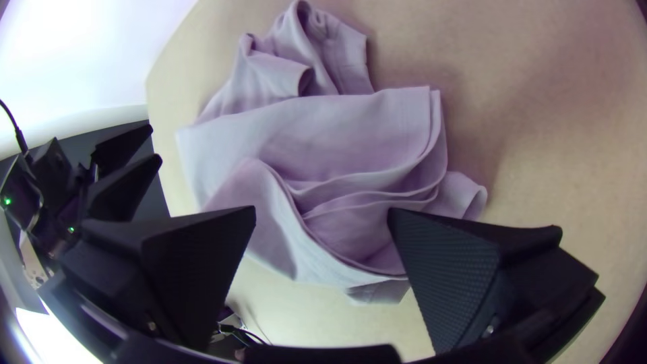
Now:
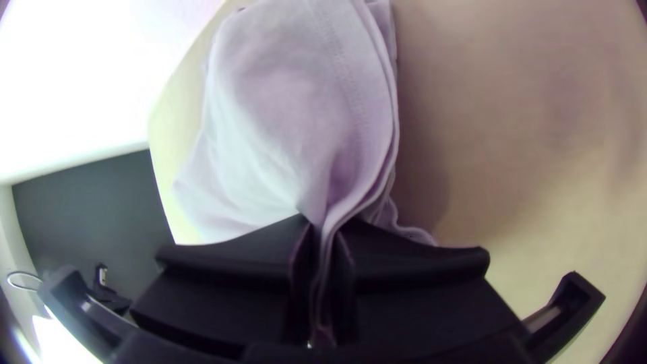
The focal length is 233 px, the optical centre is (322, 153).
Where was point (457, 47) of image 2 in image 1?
out of view
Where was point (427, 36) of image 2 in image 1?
out of view
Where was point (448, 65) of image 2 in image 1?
out of view
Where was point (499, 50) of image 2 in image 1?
out of view
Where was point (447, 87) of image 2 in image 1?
out of view
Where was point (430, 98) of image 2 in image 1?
out of view
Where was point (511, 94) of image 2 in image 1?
out of view
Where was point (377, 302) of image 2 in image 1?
on the gripper
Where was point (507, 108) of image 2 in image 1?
out of view
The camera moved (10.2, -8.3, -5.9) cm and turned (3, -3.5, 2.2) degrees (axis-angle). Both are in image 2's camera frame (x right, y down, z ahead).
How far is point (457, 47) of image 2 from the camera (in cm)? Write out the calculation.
Match in image 1: out of view, so can't triangulate
Depth: about 7.7 cm
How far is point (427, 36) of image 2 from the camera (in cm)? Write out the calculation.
Match in image 1: out of view, so can't triangulate
Depth: about 8.4 cm
